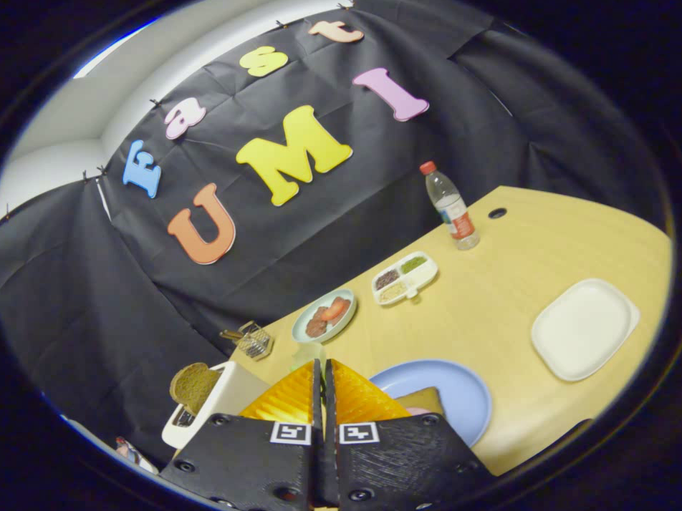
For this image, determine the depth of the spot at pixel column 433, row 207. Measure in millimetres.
810 millimetres
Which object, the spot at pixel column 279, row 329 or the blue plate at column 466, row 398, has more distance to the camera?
the spot at pixel column 279, row 329
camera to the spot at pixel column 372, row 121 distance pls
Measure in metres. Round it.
0.71 metres
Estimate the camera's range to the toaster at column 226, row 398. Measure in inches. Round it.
8 inches
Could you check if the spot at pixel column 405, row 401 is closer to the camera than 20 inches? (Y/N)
Y
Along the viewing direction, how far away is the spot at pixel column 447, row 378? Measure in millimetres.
231 millimetres
